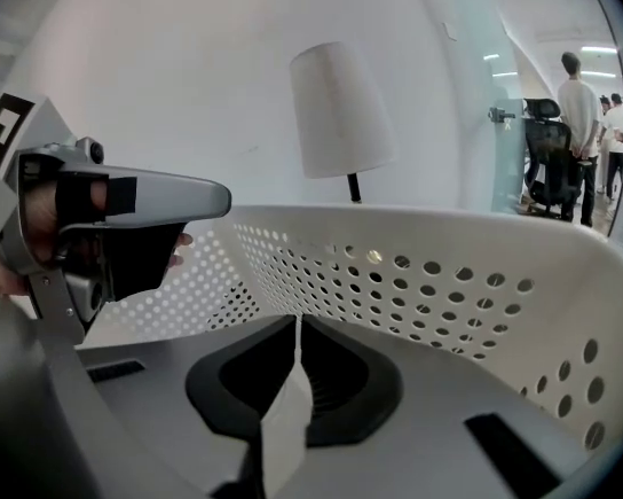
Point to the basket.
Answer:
(451,283)

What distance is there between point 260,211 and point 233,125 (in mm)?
376

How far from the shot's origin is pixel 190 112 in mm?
306

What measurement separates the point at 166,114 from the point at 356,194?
523 mm

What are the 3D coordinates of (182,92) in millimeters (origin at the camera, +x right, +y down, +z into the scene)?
(-332, -400, 272)

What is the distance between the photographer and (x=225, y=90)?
0.305m

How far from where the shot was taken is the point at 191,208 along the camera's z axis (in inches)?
3.54

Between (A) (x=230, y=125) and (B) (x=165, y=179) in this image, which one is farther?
(A) (x=230, y=125)

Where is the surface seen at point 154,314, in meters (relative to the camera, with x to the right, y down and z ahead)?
(-0.216, 0.097, 0.182)

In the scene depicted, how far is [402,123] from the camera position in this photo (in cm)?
47.1

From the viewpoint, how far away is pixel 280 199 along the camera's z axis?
476mm

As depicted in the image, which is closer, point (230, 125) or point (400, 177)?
point (230, 125)

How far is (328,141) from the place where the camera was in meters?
0.191

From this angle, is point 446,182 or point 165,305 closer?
point 165,305

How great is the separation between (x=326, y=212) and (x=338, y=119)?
0.145 meters

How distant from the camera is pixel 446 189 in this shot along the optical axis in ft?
2.127

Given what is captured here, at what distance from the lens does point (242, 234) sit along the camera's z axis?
0.710 feet

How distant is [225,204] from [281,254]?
8.0 centimetres
